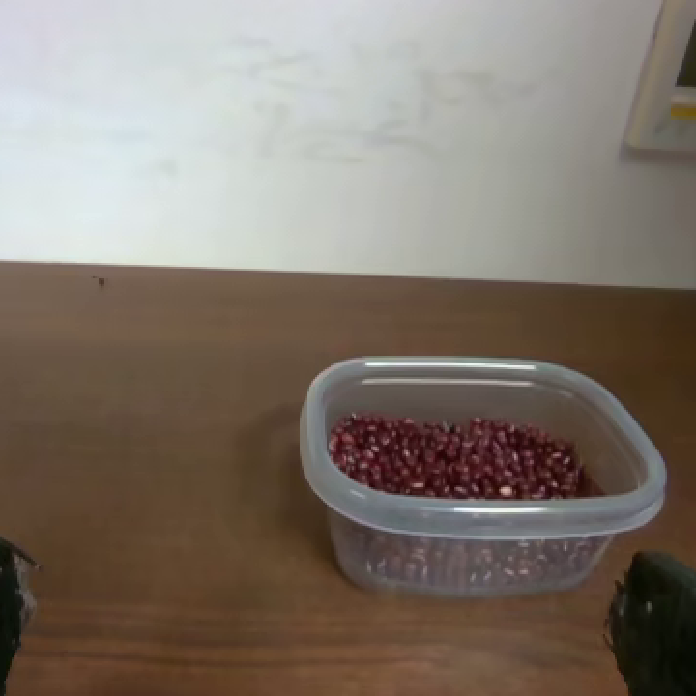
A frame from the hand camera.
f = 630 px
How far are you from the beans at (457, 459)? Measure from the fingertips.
9.1 in
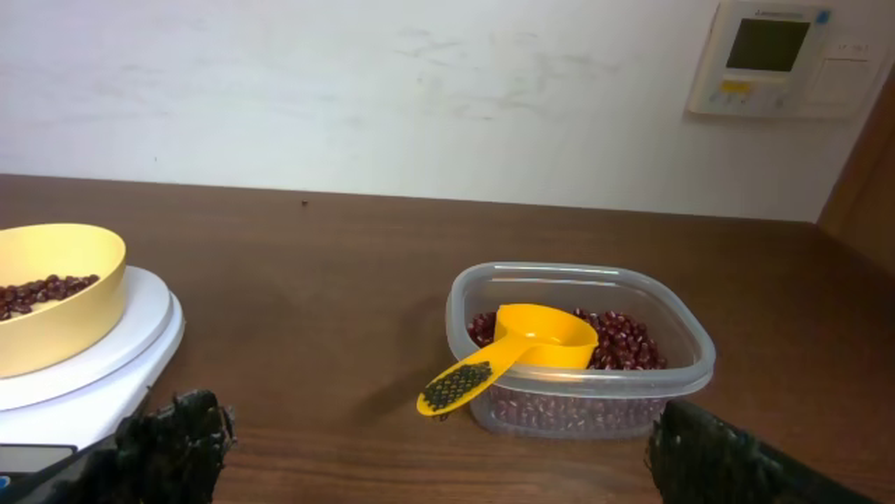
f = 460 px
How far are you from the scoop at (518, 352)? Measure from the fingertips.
6.4 in
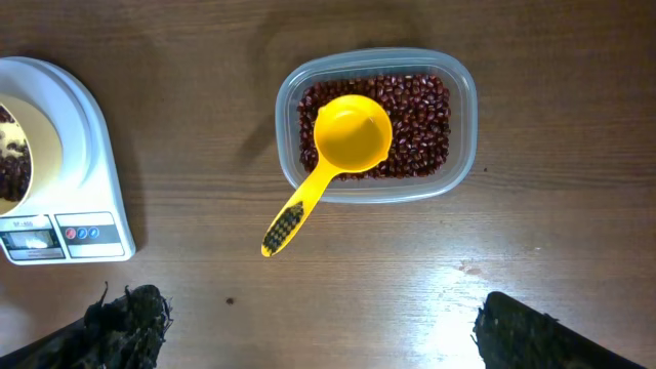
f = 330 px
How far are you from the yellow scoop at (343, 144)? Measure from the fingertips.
7.7 in
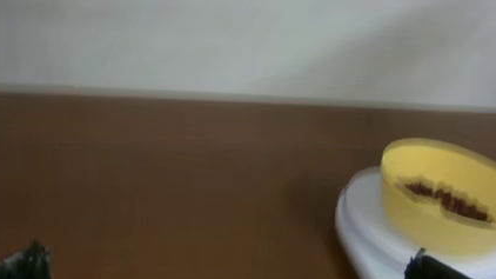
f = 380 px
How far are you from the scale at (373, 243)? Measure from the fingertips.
10.2 in
